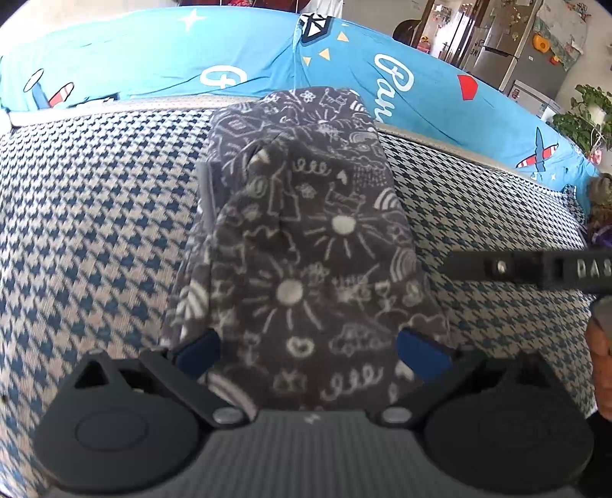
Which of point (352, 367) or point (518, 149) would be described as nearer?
point (352, 367)

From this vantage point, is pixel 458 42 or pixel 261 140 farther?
pixel 458 42

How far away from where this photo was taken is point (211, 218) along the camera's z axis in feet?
0.649

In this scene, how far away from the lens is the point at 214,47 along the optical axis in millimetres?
344

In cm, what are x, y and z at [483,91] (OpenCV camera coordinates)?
(36.9, -37.2, 44.9)

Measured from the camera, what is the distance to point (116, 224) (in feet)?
0.711

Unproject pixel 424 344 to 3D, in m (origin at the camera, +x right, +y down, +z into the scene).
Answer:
(0.049, 0.035, 0.114)

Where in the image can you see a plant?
[585, 119]

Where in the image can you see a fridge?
(509, 50)

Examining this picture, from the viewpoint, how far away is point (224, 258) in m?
0.177

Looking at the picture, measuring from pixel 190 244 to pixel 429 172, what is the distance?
353 mm

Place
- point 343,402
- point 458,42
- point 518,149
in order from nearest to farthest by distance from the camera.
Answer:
point 343,402, point 518,149, point 458,42

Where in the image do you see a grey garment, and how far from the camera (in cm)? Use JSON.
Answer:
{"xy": [306, 238], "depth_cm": 20.8}

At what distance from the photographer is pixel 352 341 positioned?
165 mm

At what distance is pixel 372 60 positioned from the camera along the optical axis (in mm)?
396

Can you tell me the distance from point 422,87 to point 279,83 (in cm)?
26.7

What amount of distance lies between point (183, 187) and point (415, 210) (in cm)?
26.7

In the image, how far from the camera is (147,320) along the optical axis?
0.174m

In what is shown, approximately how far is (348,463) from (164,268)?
0.205 metres

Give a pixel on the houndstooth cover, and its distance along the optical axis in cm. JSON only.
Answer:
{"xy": [96, 230], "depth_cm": 20.6}

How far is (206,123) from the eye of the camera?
0.346 m
